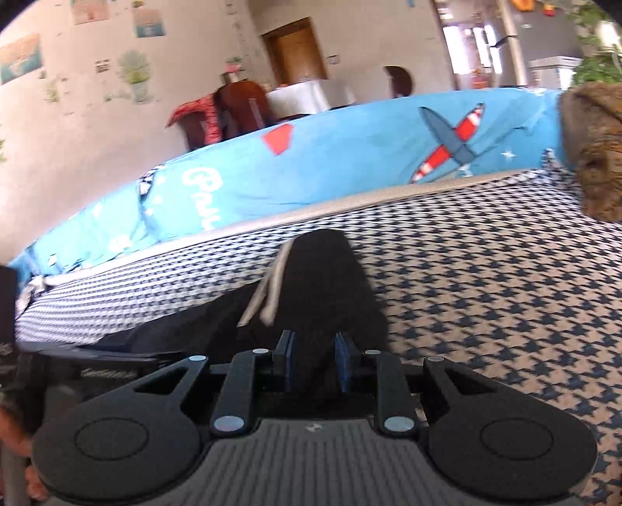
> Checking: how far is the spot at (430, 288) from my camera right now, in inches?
About 10.2 inches.
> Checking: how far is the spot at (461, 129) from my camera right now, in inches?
About 16.3 inches.
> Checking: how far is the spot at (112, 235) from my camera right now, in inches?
About 23.6 inches.
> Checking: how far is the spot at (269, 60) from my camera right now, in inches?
About 125.7 inches.
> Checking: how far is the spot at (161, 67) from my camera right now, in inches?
About 61.5 inches.
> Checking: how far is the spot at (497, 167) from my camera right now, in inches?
About 16.4 inches.
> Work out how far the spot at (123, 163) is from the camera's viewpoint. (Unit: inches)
About 56.7 inches.
